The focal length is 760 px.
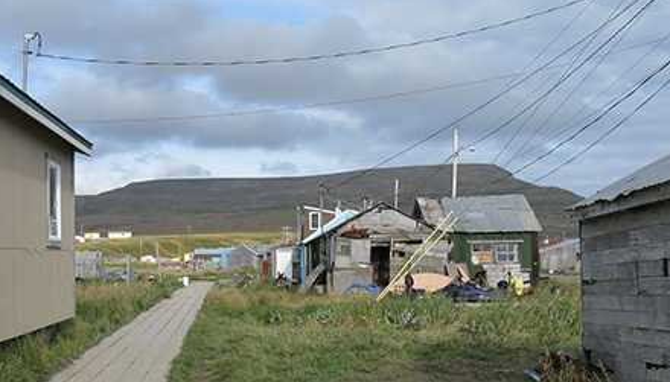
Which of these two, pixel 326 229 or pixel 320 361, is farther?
pixel 326 229

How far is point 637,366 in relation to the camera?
266 inches

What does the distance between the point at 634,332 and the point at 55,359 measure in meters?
7.08

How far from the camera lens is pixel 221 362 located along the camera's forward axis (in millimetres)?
10826

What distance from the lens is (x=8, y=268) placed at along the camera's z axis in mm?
8915

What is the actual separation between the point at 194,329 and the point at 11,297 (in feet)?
21.4

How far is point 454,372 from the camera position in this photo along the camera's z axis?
977cm

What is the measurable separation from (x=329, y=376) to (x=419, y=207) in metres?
27.1

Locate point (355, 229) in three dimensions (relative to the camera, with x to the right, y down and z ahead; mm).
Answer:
(731, 1367, 27296)

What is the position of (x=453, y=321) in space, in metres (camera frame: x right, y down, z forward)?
(2.25, 2.50, 14.60)

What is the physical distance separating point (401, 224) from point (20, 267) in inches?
775

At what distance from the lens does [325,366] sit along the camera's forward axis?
10080 millimetres

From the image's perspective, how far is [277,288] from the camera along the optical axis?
2950 centimetres

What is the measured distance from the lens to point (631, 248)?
22.9 feet

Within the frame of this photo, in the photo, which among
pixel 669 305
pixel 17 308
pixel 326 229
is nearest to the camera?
pixel 669 305

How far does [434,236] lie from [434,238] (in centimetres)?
5

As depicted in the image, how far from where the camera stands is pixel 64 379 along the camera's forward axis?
9.11 meters

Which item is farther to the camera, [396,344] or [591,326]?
[396,344]

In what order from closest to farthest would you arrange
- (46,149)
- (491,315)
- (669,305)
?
(669,305)
(46,149)
(491,315)

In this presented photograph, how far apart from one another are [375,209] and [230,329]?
13.9 metres

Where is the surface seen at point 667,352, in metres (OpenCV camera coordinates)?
(2.67, 1.30, 6.21)

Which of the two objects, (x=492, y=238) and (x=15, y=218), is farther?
(x=492, y=238)

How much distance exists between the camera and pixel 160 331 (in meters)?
15.3
